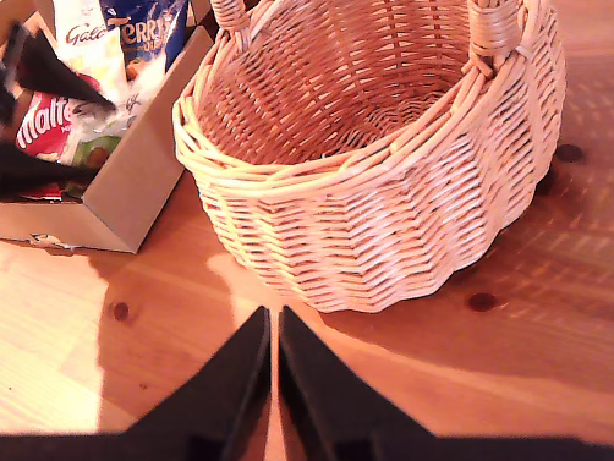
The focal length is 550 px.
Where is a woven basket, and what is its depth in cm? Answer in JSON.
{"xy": [393, 206], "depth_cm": 24.3}
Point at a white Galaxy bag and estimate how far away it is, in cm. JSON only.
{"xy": [86, 39], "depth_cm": 54.0}
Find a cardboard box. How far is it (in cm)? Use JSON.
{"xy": [129, 180], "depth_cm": 43.2}
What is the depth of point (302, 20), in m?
0.362
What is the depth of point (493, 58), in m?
0.230
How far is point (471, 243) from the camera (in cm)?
27.7
